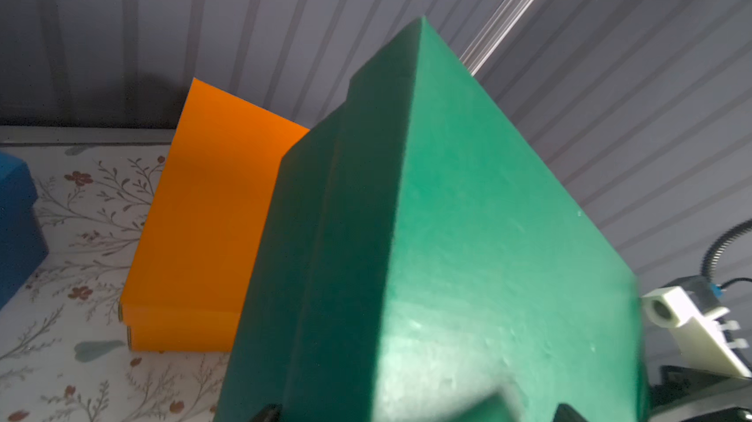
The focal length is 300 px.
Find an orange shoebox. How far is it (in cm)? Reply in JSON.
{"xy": [209, 217], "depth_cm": 26.7}
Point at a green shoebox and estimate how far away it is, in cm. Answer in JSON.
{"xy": [452, 261], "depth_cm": 9.2}
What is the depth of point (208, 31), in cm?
35.4
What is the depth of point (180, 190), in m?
0.263
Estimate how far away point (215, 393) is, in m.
0.305
